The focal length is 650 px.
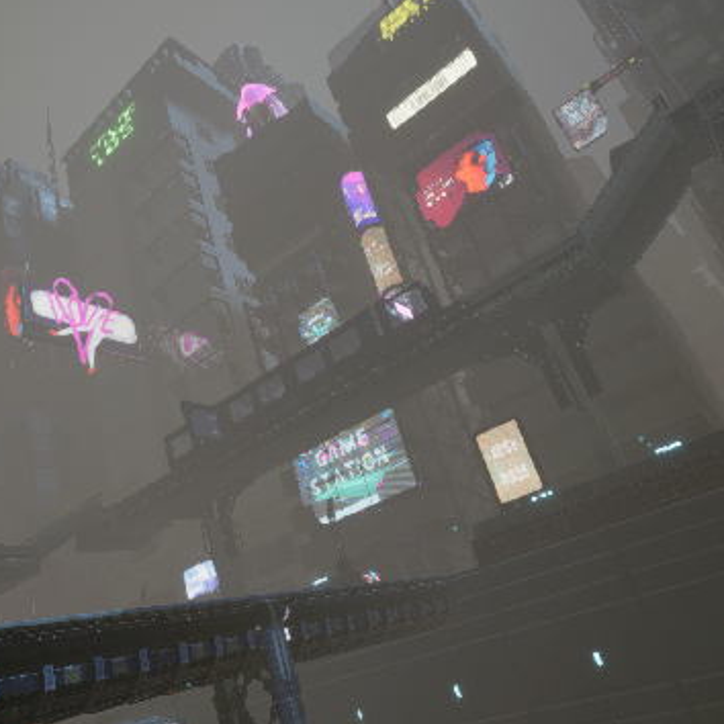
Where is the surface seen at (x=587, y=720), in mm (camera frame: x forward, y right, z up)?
(26799, 8925, -14465)

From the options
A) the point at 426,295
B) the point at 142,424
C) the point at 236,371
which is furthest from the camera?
the point at 142,424

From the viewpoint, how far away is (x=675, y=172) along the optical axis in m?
32.7

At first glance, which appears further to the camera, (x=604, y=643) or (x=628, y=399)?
(x=628, y=399)

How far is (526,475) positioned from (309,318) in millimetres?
20349

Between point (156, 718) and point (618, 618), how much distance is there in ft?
61.4

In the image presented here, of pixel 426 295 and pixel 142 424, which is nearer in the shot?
pixel 426 295

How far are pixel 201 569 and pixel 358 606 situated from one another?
40543 mm

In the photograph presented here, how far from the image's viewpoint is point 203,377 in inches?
2633

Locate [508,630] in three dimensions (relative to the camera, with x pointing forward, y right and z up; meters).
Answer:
(29.41, 6.34, -11.99)

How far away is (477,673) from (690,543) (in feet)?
35.5

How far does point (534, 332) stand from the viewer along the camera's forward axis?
35206 mm

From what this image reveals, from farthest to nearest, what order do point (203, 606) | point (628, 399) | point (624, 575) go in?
point (628, 399) → point (624, 575) → point (203, 606)

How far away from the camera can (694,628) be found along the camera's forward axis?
25.7 meters

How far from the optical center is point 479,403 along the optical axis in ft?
145

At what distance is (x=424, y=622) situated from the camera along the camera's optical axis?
28.5 meters

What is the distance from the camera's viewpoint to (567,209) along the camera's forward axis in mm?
44463

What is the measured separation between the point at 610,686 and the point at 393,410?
23556 mm

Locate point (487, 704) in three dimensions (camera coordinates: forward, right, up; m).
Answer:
(29.23, 5.45, -15.27)

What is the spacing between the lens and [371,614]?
2490 cm

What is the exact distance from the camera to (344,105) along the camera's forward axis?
5595 cm

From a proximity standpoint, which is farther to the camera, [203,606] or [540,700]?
[540,700]

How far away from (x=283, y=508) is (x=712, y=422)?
3521 cm
